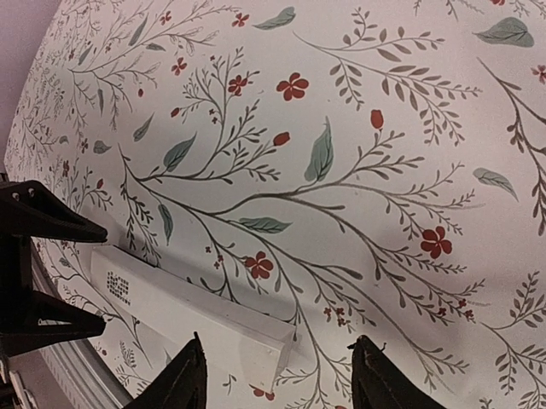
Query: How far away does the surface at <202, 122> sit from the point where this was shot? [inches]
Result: About 6.7 in from the camera.
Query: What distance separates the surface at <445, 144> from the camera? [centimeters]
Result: Looks like 11.3 cm.
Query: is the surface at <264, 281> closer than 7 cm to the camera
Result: no
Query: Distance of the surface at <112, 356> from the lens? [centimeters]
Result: I'd estimate 20.9 cm.
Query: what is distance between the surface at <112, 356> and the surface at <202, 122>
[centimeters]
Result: It's about 21.8 cm.
